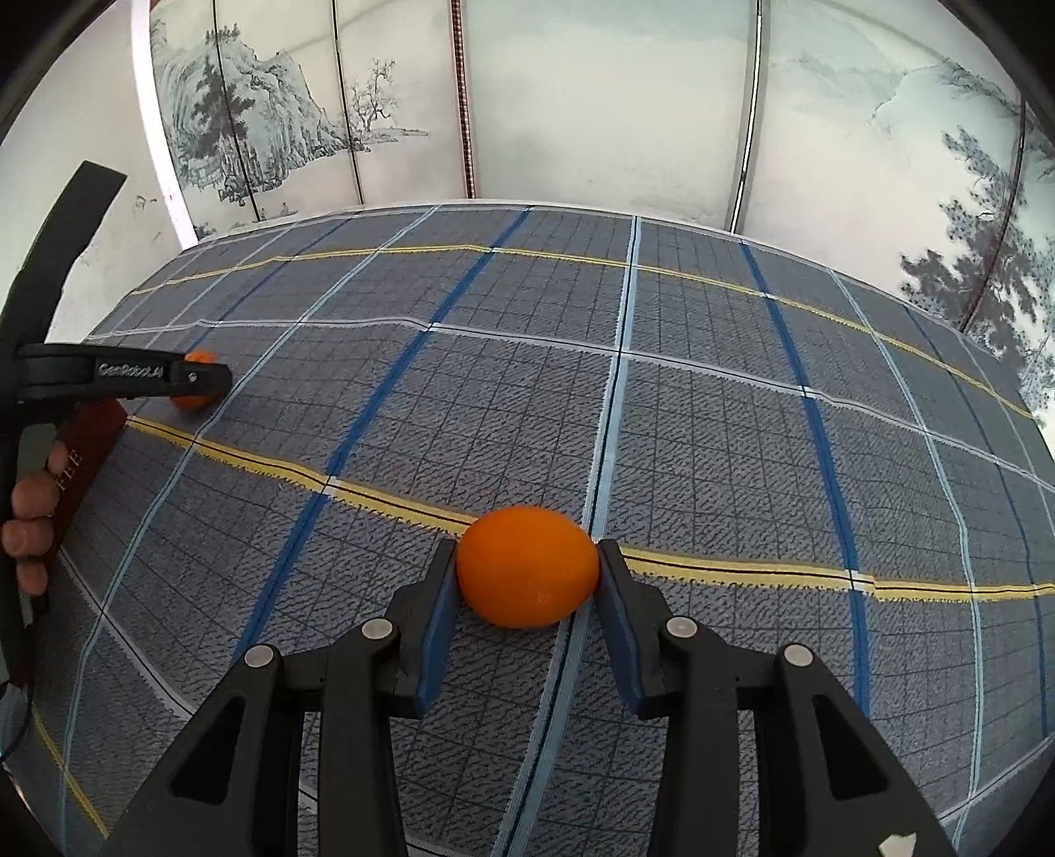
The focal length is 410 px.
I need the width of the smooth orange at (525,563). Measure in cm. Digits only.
3.8
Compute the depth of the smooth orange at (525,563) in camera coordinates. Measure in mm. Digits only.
97
